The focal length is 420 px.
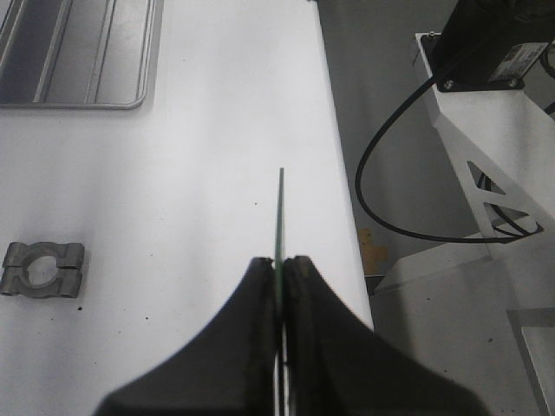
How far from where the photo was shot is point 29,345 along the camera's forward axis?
293mm

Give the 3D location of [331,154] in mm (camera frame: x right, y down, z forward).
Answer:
(50, -32, 394)

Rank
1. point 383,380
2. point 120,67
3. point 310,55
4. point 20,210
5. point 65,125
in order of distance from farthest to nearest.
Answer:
point 310,55
point 120,67
point 65,125
point 20,210
point 383,380

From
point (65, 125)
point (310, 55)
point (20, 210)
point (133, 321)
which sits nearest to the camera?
point (133, 321)

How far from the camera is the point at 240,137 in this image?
0.40 meters

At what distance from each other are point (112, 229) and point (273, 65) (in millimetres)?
230

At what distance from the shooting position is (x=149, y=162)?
1.225ft

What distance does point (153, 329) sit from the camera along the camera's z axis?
30.6 centimetres

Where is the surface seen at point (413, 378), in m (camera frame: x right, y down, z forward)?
(0.020, 0.028, 0.063)

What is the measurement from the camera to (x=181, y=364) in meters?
0.07

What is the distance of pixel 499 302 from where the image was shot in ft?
1.87

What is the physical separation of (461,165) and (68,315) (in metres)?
0.41

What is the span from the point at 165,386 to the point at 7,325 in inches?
11.90

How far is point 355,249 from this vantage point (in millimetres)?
350

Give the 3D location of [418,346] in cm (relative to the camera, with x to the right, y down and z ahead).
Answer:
(22.8, 25.7, 69.7)

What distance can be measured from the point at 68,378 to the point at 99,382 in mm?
20

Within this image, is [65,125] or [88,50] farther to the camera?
[88,50]

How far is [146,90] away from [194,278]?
0.19m

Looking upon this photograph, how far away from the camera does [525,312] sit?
1.729 ft

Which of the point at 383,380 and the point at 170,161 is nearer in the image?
the point at 383,380

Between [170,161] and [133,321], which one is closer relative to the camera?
[133,321]

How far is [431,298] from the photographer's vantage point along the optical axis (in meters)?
0.69

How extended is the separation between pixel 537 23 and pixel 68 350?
0.45 m
